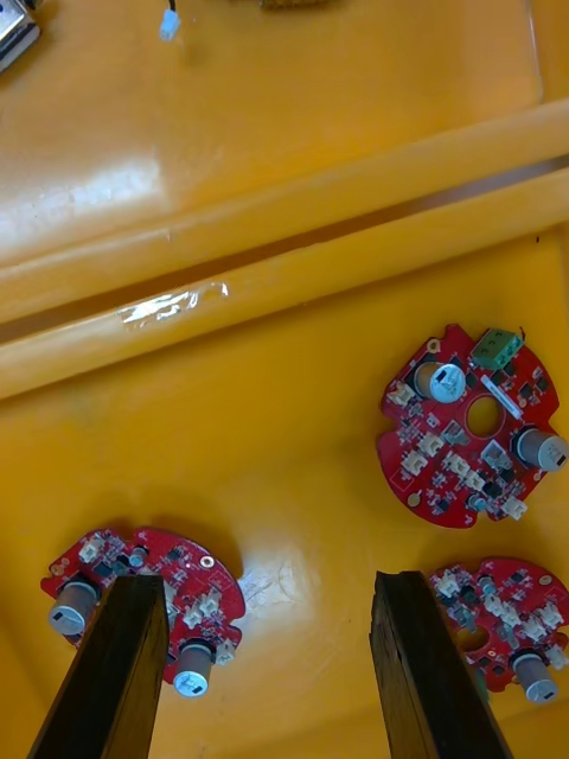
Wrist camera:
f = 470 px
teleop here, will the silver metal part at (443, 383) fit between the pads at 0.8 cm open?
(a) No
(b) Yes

a

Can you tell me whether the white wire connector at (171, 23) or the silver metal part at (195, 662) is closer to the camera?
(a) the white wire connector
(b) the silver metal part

a

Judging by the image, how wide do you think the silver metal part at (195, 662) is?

1.5 cm

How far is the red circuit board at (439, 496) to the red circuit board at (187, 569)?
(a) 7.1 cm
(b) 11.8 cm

b

